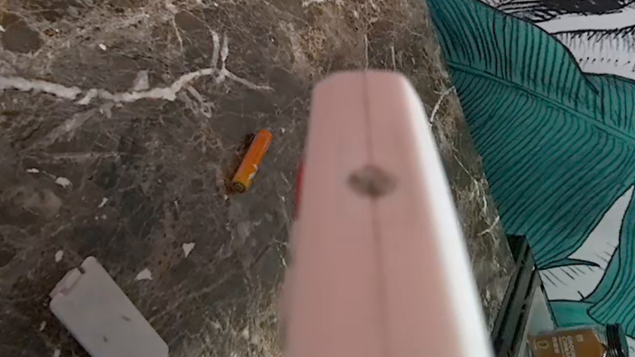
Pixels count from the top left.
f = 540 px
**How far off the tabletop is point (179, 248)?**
0.000 m

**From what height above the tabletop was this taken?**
0.228 m

